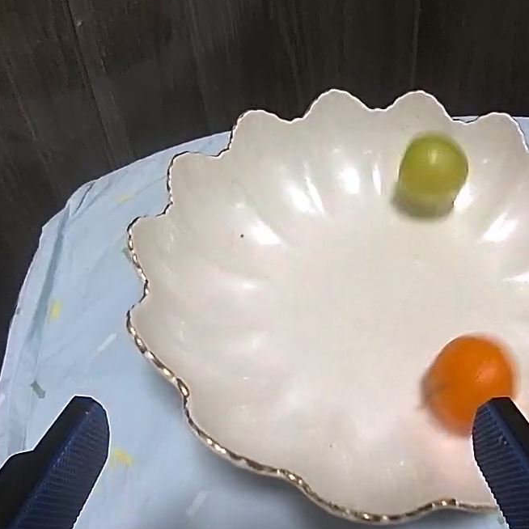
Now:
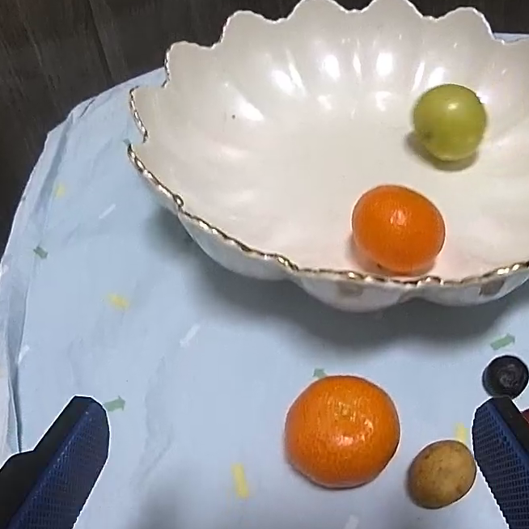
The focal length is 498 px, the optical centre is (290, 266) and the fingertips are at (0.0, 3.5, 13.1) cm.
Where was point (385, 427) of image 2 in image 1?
out of view
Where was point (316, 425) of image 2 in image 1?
out of view
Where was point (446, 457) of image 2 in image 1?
out of view
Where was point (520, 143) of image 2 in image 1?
out of view
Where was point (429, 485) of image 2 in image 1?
out of view
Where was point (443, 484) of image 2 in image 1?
out of view
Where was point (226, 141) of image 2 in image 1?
[234, 270]
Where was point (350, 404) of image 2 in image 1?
out of view
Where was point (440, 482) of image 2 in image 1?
out of view
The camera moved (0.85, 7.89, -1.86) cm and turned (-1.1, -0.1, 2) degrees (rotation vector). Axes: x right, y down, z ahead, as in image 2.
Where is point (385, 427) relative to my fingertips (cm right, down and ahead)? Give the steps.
In image 1: out of view, so can't triangulate
Depth ≈ 17.8 cm
Right of the camera ≈ 3.6 cm
Down from the camera ≈ 6.1 cm
Offset = (right, down, depth) - fingertips = (3.6, 6.1, 17.8) - (0.0, 3.5, 13.1) = (3.6, 2.6, 4.7) cm
Would the fingertips close on that exact spot? no
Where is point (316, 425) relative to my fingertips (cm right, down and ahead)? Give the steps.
In image 1: out of view, so can't triangulate
Depth ≈ 17.7 cm
Right of the camera ≈ 1.0 cm
Down from the camera ≈ 5.8 cm
Offset = (right, down, depth) - fingertips = (1.0, 5.8, 17.7) - (0.0, 3.5, 13.1) = (1.0, 2.3, 4.6) cm
Would the fingertips close on that exact spot? no
